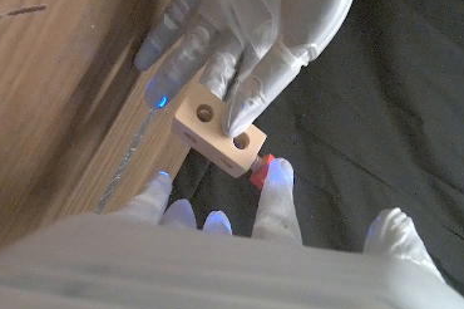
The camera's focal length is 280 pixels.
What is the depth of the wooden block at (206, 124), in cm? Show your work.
True span ≈ 6.2 cm
Endpoints: (181, 104), (253, 161)
Span in pixels = sqrt((253 - 181)^2 + (161 - 104)^2) = 92 px
Depth = focal length * true span / span in pixels = 280 * 6.2 / 92 = 18.9 cm
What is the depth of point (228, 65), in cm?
21.4
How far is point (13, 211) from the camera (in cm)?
20.1
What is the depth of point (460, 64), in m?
0.691
